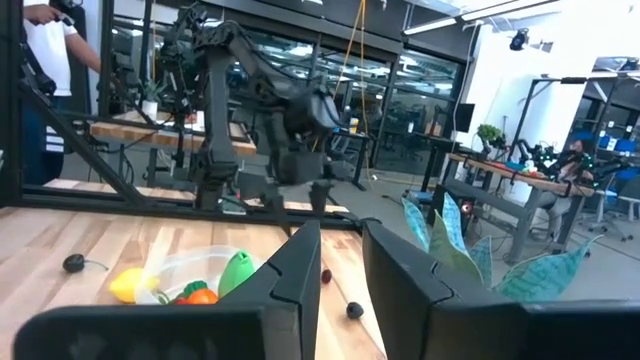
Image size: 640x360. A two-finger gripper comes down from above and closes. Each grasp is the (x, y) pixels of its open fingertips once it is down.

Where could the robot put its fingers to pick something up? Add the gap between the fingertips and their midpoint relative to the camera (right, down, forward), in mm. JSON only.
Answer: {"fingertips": [[338, 312], [369, 316]], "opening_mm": 48, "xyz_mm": [53, 203, 485]}

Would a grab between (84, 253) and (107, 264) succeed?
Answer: No

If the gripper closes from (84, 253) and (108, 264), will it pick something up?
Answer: No

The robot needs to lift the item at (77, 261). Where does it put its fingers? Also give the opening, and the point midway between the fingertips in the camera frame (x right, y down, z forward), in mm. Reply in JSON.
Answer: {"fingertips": [[50, 273], [94, 261]], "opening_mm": 54, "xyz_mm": [-350, 128, 461]}

